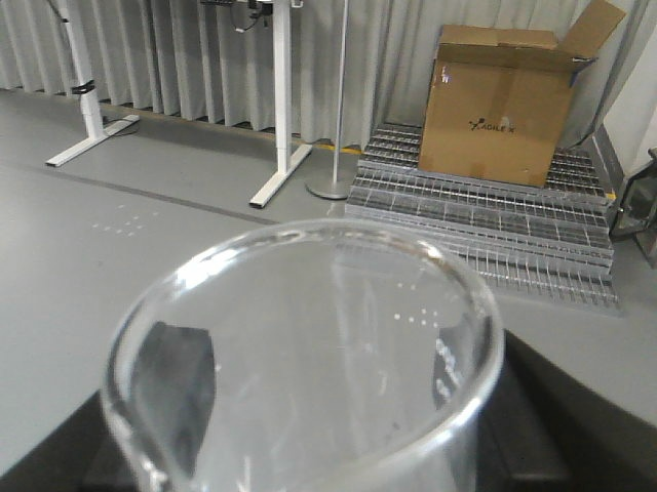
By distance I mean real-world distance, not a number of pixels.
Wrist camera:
How far are the spot at (x=186, y=210) and the spot at (x=409, y=315) from each other? Answer in a sentence. -> The direct distance between the spot at (x=186, y=210) and the spot at (x=409, y=315) works out to 2.07 m.
How far are the spot at (x=310, y=179) and the spot at (x=301, y=123) from each other? Answer in a sentence. -> The direct distance between the spot at (x=310, y=179) and the spot at (x=301, y=123) works out to 0.44 m.
How far are the spot at (x=189, y=151) and the spot at (x=613, y=82) from each other? Answer in a sentence. -> The direct distance between the spot at (x=189, y=151) and the spot at (x=613, y=82) works out to 1.97 m.
please estimate depth for the spot at (x=186, y=210)
Answer in a sentence. -> The distance from the camera to the spot at (x=186, y=210) is 2.10 m.
